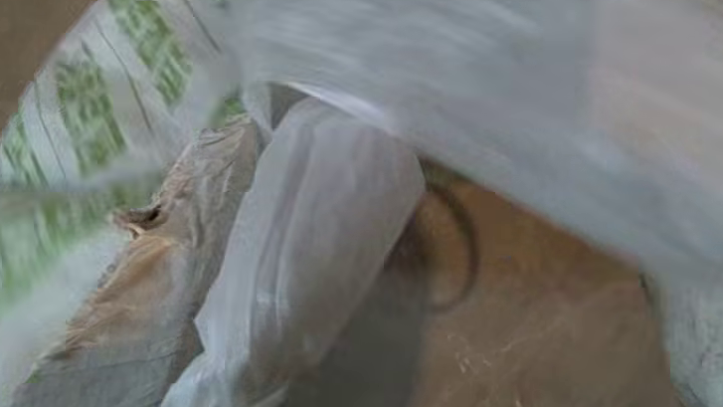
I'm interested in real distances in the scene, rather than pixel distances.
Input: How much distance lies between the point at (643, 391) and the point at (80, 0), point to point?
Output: 48.6 cm.
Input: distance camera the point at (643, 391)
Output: 50.7 cm.
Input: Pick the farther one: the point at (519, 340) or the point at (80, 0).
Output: The point at (519, 340).
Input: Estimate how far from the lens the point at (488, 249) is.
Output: 44.3 cm.
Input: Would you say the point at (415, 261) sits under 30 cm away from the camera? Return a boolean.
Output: False
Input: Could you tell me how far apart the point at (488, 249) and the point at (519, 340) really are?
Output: 7.9 cm.
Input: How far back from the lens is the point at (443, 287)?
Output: 44.5 cm.
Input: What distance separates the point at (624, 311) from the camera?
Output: 48.1 cm.
